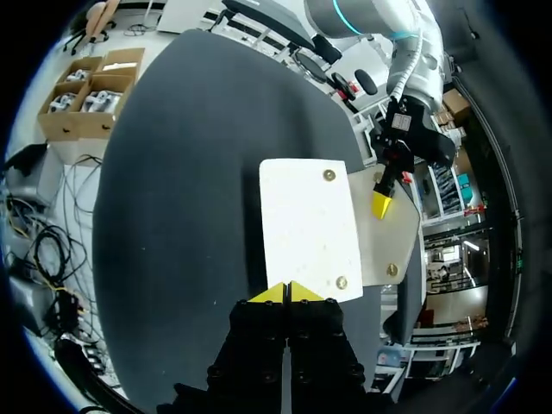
Depth to pixel <221, 105>, please. Roughly is fine. 27 cm
For this image, is pixel <139, 254> less than 10 cm away from the camera? no
Does pixel <227, 133> appear deeper in the image than pixel <196, 203>? yes
Report the depth value at pixel <144, 163>. Roughly is fine. 17 cm
